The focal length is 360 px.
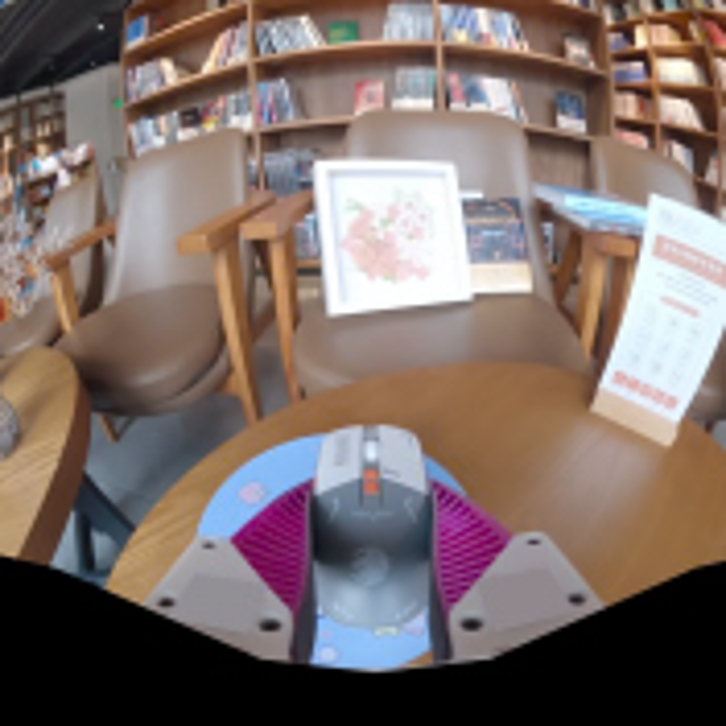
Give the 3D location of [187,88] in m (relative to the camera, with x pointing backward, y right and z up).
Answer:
(-1.358, -0.994, 1.488)

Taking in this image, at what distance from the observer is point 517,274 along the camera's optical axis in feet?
2.297

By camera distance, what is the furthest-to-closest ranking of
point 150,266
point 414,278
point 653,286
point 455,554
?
1. point 150,266
2. point 414,278
3. point 653,286
4. point 455,554

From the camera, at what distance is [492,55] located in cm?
113.1

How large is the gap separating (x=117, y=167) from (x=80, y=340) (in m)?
5.216

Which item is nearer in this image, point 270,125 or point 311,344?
point 311,344

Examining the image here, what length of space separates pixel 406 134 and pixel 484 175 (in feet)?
0.689

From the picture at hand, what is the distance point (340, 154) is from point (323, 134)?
150mm

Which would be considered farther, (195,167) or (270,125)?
(270,125)

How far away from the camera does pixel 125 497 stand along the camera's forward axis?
2.647 ft

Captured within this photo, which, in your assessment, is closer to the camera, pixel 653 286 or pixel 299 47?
pixel 653 286

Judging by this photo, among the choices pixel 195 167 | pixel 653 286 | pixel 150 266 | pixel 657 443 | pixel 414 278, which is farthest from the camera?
pixel 150 266

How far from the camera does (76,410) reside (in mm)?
341

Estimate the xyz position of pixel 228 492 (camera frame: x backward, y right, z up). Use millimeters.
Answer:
(-262, -107, -104)

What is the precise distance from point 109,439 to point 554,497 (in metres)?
1.270

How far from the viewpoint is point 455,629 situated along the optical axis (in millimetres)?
63

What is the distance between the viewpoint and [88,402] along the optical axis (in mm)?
399

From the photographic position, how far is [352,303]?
64.5cm

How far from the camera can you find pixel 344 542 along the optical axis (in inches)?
4.96

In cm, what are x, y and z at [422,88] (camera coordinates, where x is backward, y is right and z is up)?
(-123.7, 25.5, 120.7)

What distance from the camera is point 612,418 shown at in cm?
29.1

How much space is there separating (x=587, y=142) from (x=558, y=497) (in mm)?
2064

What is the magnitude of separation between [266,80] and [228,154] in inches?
42.07
